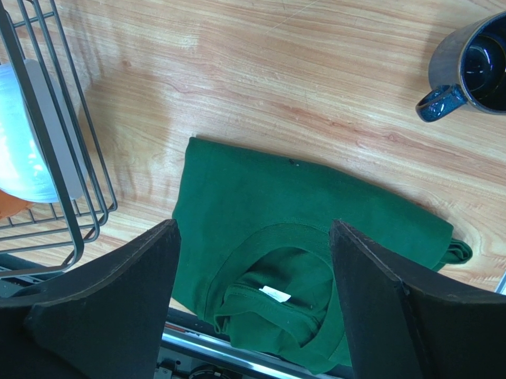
Say the depth of the dark blue mug.
262 mm

Could you work out how far sideways the hand has to go to line up with the dark blue mug?
right: 194 mm

